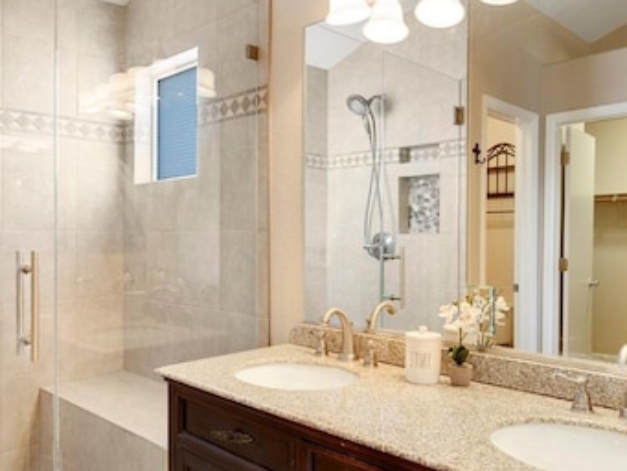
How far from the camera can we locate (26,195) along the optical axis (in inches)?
94.7

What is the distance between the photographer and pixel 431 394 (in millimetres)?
1440

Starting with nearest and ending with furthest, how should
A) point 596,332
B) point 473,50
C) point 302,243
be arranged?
point 596,332 < point 473,50 < point 302,243

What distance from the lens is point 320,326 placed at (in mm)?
2011

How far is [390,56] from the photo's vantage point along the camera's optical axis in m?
1.87

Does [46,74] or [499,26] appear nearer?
[499,26]

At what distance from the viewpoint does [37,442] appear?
2333mm

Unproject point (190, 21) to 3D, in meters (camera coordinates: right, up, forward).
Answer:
(-0.54, 0.94, 2.44)

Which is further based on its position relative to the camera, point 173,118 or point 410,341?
point 173,118

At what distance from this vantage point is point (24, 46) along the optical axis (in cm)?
241

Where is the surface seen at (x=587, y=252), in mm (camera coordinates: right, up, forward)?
(718, -47, 1423)

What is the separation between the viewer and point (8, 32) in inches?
93.8

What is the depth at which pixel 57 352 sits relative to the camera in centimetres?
235

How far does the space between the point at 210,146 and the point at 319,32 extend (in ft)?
2.30

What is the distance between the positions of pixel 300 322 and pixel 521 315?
891 millimetres

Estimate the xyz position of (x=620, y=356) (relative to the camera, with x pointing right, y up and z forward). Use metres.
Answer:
(0.74, -0.29, 1.31)

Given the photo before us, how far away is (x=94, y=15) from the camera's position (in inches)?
95.0

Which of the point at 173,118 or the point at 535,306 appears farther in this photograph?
the point at 173,118

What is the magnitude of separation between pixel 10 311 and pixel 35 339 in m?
0.23

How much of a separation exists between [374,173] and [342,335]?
1.90 ft

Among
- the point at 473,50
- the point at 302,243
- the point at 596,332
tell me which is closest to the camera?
the point at 596,332

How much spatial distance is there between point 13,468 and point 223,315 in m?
1.12

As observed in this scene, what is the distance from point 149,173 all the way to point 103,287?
1.81ft
